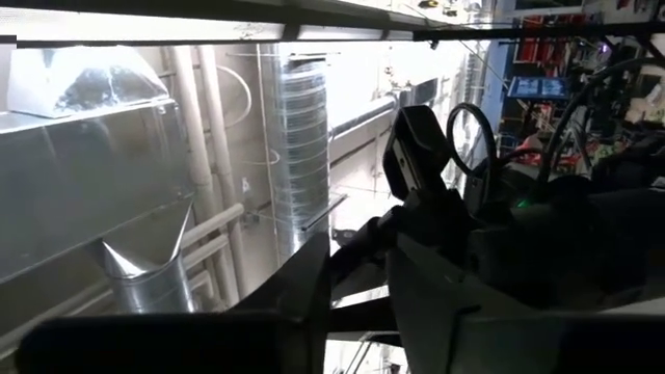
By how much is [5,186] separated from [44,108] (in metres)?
0.311

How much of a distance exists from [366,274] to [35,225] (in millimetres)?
1661

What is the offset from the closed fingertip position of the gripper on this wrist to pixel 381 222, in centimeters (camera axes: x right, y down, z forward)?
(1.1, -0.5, 4.0)

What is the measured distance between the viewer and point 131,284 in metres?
1.613

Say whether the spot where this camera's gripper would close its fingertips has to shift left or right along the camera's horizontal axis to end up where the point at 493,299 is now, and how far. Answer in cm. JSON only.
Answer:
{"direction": "right", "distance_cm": 2.0}

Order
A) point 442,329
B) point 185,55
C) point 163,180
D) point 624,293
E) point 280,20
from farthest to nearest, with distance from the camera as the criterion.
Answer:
1. point 185,55
2. point 163,180
3. point 280,20
4. point 624,293
5. point 442,329

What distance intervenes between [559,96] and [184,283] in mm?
3729

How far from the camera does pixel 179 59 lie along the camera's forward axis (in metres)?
1.926

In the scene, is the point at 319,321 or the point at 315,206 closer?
the point at 319,321

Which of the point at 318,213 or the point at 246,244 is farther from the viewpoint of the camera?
the point at 318,213

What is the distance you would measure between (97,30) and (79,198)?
2.530 feet

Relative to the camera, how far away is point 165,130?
169.2 cm

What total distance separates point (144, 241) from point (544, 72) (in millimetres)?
5491

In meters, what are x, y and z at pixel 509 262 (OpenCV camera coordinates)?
(0.071, 0.029, 0.136)

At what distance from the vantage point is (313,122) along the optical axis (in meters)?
2.781

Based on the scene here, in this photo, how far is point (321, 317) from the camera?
0.074 metres

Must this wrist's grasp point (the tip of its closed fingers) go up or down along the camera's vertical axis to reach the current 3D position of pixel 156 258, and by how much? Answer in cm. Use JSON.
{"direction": "down", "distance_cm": 32.2}

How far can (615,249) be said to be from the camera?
141 millimetres

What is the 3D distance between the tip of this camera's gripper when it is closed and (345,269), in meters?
0.040

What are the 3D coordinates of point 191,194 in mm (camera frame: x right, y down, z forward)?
(-833, 28, 1950)

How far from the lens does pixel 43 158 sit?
4.197 feet

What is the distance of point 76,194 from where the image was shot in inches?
55.41

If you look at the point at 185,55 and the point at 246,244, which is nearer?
the point at 185,55

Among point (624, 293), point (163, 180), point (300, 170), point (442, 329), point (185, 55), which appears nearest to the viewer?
point (442, 329)

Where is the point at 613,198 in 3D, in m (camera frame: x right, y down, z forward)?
(0.129, 0.004, 0.155)

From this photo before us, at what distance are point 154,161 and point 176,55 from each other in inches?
26.11

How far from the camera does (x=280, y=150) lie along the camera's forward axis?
271.5cm
